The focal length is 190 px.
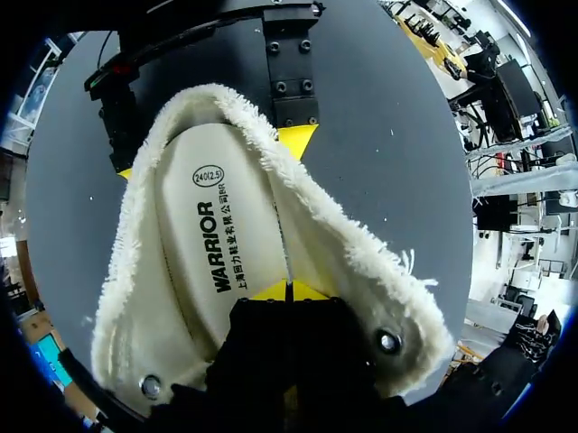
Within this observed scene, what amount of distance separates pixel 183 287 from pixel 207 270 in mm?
18

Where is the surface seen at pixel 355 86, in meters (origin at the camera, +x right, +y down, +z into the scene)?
(0.057, -0.111, 0.134)

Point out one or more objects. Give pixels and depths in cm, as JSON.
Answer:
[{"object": "pale printed insole", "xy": [212, 238], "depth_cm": 9.5}]

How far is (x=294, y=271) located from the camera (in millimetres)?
103

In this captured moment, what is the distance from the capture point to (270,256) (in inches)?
4.03

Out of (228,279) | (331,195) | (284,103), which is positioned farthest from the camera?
(331,195)

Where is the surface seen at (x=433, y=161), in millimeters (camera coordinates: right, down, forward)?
(146, -52, 150)

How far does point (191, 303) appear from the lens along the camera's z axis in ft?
0.286

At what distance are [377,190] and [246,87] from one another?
0.127 m

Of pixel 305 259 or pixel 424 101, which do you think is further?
pixel 424 101

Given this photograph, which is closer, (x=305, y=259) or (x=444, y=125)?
(x=305, y=259)

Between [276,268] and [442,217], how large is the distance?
0.171 m

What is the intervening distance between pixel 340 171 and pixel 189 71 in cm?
15.1

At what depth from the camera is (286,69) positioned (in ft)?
0.226

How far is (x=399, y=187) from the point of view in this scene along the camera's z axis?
140 millimetres

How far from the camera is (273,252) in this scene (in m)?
0.103

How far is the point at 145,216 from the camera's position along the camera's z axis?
6.8cm

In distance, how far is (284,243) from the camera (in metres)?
0.103
